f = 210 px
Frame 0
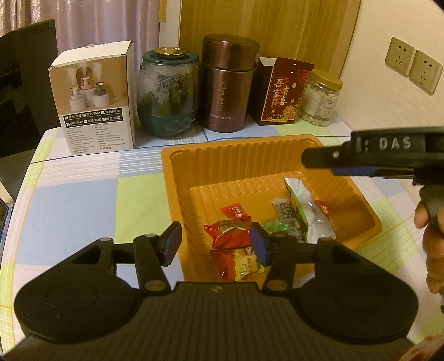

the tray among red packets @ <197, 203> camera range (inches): 11.7
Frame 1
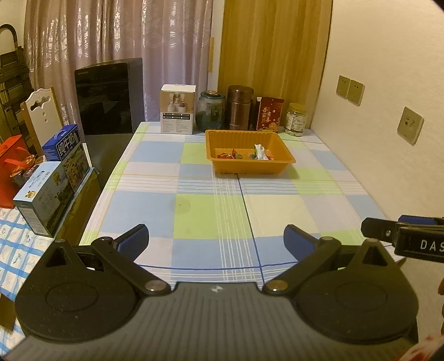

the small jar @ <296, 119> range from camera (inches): 33.6
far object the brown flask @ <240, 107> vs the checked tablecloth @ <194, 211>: brown flask
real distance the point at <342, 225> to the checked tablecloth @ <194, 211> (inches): 15.5
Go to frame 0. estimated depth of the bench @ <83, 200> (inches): 10.6
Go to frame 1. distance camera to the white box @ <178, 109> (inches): 29.8
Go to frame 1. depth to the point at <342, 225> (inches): 18.4
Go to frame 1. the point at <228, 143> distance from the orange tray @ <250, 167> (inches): 6.9
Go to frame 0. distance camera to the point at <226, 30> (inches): 14.2
